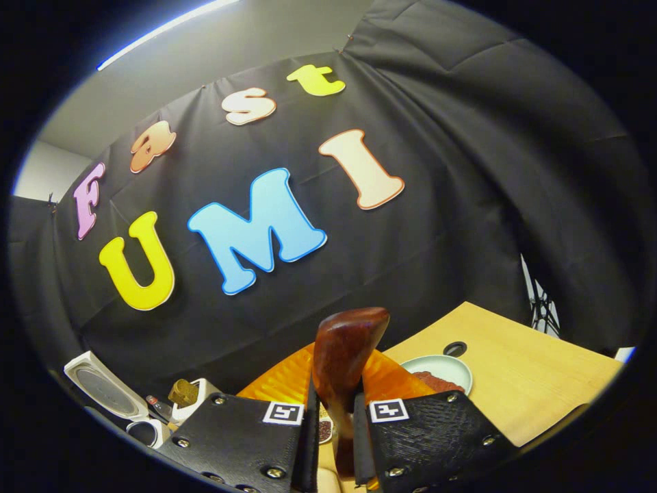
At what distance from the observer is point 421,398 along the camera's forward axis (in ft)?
0.193

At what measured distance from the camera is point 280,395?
72 millimetres

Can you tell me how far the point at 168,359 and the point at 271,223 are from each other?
2.101 feet

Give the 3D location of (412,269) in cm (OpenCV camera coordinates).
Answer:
(24.0, 7.4, 59.5)

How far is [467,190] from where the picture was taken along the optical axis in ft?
1.908

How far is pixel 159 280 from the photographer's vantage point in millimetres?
521

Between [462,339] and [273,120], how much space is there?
0.914m

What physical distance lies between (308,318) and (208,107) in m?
0.958

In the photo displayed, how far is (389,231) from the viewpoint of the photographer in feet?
1.984

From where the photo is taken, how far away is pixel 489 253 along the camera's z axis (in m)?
0.564

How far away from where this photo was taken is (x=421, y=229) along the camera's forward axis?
0.606 meters

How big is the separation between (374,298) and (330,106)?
0.760m

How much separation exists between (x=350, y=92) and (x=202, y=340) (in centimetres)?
112.0

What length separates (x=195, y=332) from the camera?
529mm

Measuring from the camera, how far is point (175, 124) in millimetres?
580

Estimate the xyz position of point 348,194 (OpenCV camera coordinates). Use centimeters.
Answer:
(5.8, -16.9, 61.6)

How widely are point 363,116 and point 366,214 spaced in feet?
1.410

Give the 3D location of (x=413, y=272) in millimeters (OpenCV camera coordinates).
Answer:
(242, 83, 595)

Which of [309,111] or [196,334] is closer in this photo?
[196,334]
